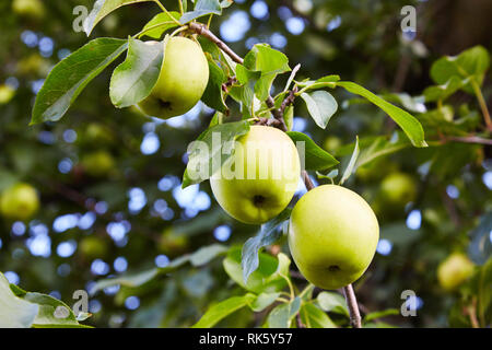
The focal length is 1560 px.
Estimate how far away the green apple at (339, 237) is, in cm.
107.9
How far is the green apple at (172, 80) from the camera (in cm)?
108.3
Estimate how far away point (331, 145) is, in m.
2.388
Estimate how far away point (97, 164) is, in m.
2.664
